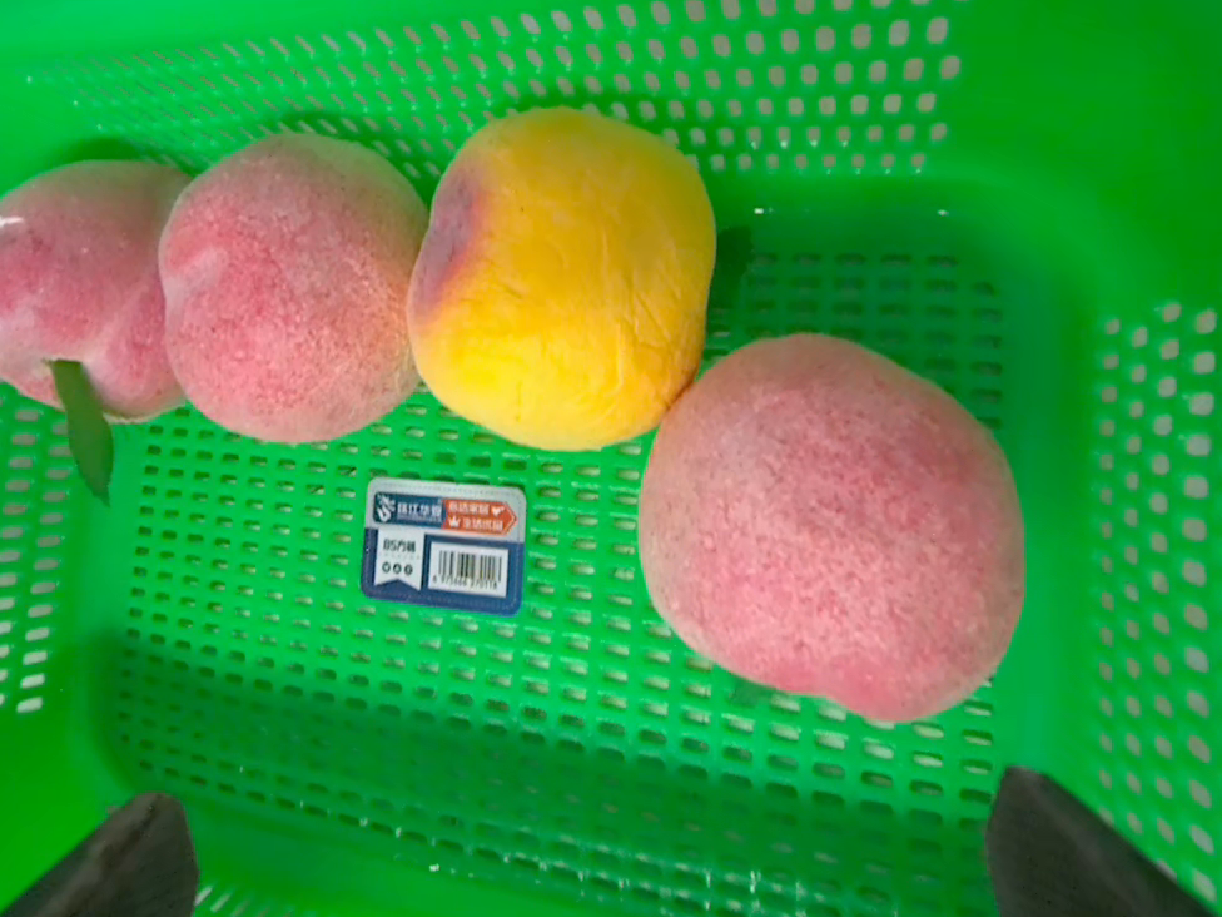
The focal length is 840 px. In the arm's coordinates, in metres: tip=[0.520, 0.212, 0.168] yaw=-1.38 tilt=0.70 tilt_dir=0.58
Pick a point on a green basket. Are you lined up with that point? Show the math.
Green basket: pixel (1071, 105)
Spot straight below the gripper: (757, 654)
Offset right in the image ~ 0.074 m
Offset up in the image ~ 0.111 m
Image right, in the arm's axes = (cos(yaw), sin(yaw)) = (cos(-1.38), sin(-1.38)) = (0.190, -0.982)
Image up, in the arm's axes = (-sin(yaw), cos(yaw)) = (0.982, 0.190)
Move = offset right * image right + offset up * image up = 0.074 * (0.190, -0.982) + 0.111 * (0.982, 0.190) = (0.123, -0.052) m
Target = tip + move = (0.520, 0.212) + (0.123, -0.052) = (0.643, 0.160) m
Length of the move = sqrt(0.123**2 + (-0.052)**2) = 0.134 m
Lined up (within 0.02 m)? 0.134 >= 0.02, so no
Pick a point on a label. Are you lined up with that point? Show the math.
Label: pixel (445, 533)
Spot straight below the gripper: (757, 654)
Offset right in the image ~ -0.094 m
Offset up in the image ~ 0.029 m
Image right, in the arm's axes = (cos(yaw), sin(yaw)) = (cos(-1.38), sin(-1.38)) = (0.190, -0.982)
Image up, in the arm's axes = (-sin(yaw), cos(yaw)) = (0.982, 0.190)
Move = offset right * image right + offset up * image up = -0.094 * (0.190, -0.982) + 0.029 * (0.982, 0.190) = (0.011, 0.098) m
Target = tip + move = (0.520, 0.212) + (0.011, 0.098) = (0.531, 0.310) m
Length of the move = sqrt(0.011**2 + 0.098**2) = 0.099 m
Lined up (within 0.02 m)? 0.099 >= 0.02, so no
